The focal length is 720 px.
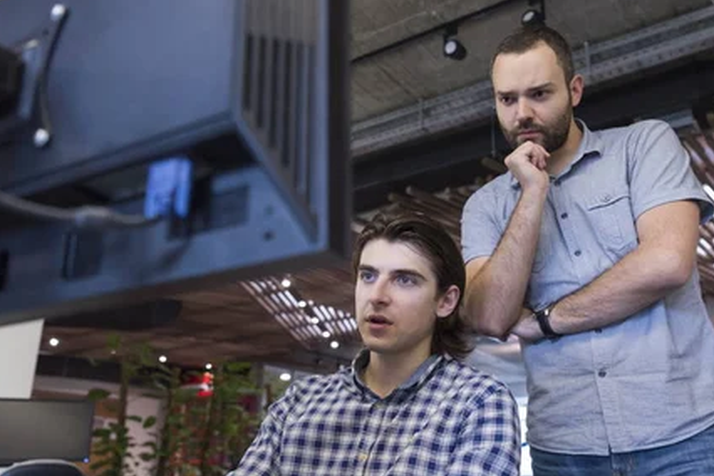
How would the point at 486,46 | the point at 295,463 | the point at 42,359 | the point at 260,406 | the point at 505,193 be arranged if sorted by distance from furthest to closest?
1. the point at 42,359
2. the point at 260,406
3. the point at 486,46
4. the point at 505,193
5. the point at 295,463

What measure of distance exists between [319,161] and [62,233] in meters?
0.24

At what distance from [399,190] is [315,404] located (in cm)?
443

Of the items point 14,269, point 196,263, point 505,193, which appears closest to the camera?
point 196,263

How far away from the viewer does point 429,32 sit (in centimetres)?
466

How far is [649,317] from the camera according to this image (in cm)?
129

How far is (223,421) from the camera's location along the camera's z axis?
233 inches

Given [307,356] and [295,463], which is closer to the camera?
[295,463]

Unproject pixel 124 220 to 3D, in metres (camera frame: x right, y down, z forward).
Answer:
(-0.18, -0.01, 0.57)

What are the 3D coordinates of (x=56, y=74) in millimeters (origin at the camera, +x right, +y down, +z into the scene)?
(-255, -139, 633)

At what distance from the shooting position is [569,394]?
1.31 meters

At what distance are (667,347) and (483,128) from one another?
421 centimetres

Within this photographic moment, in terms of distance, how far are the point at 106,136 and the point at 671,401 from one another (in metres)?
1.03

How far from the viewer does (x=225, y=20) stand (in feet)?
1.81

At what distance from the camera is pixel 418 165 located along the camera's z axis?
5.56 meters

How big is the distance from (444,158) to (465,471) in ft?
14.7

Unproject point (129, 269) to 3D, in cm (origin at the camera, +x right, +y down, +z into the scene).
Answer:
(-18, 2, 58)

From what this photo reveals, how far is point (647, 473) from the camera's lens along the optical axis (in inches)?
46.7

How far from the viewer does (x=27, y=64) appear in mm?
640

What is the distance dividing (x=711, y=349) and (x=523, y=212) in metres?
0.43

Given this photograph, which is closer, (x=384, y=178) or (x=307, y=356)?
(x=384, y=178)

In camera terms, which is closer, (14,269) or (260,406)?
(14,269)

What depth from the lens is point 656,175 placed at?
1354 millimetres
